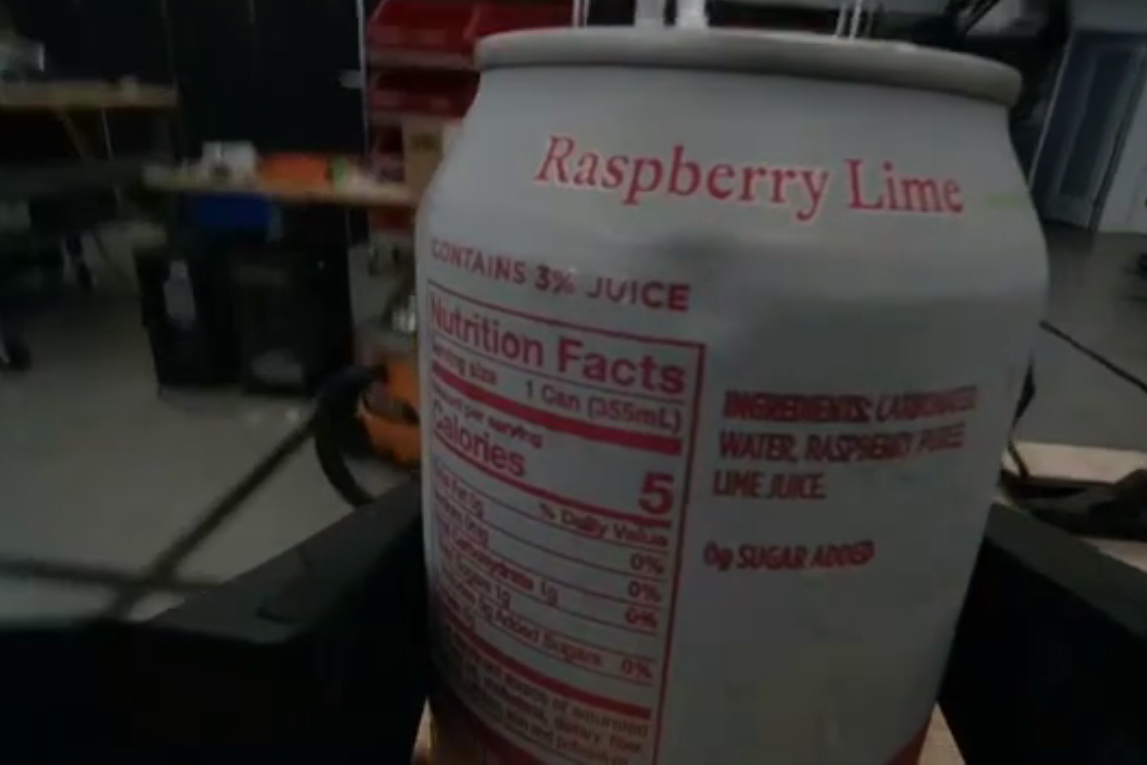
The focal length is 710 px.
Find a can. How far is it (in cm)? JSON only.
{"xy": [733, 240], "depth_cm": 5.0}
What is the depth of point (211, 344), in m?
2.510
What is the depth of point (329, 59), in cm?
351.8
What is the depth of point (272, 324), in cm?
250.7
